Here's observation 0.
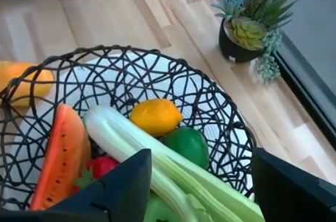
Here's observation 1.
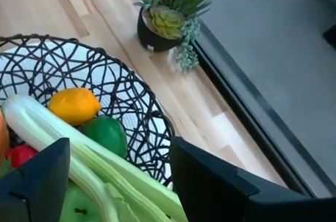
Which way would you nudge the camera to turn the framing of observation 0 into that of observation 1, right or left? Right.
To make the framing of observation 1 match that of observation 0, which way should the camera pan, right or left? Left.
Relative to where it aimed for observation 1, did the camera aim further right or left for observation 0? Left.
